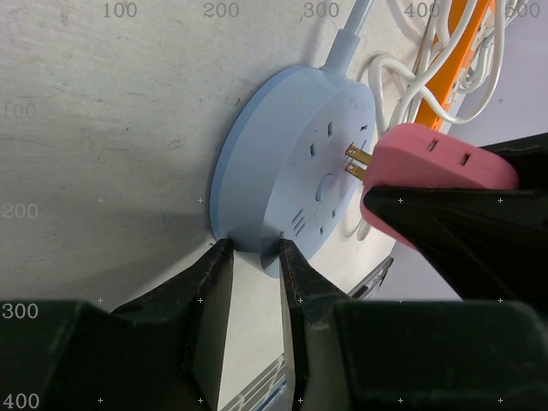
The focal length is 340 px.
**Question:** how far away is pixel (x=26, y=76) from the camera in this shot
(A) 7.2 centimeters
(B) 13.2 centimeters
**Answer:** (A) 7.2 centimeters

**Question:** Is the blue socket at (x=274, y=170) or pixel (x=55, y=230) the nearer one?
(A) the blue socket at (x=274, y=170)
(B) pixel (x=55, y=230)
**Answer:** (B) pixel (x=55, y=230)

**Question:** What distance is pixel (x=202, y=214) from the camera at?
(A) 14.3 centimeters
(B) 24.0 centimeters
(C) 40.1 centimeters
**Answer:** (A) 14.3 centimeters

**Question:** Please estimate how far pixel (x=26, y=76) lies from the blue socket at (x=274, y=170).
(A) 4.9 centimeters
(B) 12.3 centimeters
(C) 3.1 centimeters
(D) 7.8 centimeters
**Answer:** (D) 7.8 centimeters

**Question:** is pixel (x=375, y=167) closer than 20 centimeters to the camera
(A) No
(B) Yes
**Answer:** (B) Yes

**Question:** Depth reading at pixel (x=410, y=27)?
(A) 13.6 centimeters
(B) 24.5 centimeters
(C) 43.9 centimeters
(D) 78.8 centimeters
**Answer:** (B) 24.5 centimeters

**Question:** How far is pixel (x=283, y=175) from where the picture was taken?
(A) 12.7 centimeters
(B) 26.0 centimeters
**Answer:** (A) 12.7 centimeters

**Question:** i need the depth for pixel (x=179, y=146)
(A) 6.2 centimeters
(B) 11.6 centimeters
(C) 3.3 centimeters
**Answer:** (B) 11.6 centimeters

